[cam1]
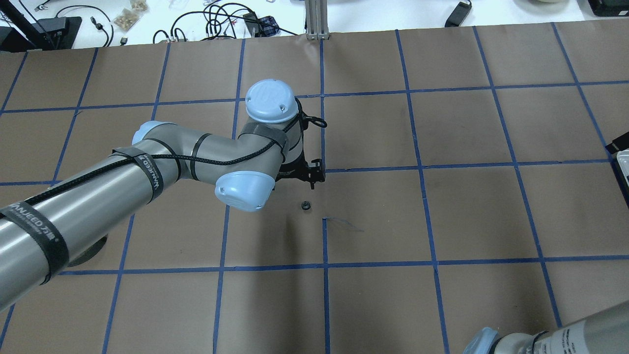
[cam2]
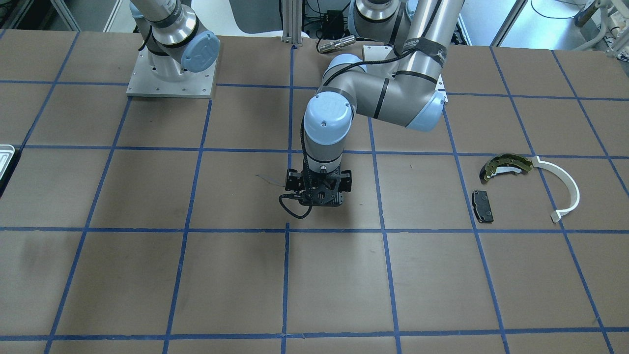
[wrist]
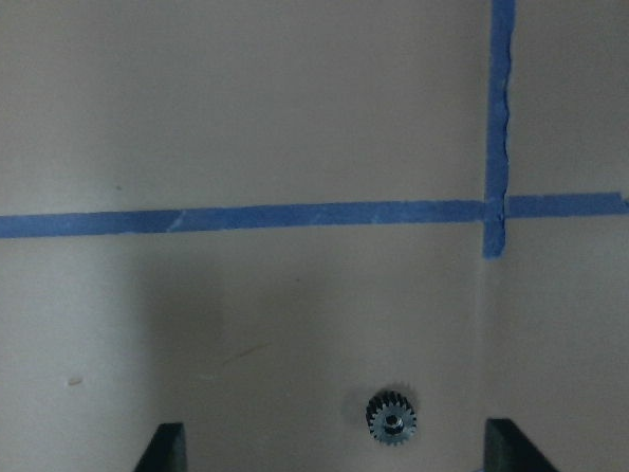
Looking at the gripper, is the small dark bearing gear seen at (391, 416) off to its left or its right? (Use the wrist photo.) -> Right.
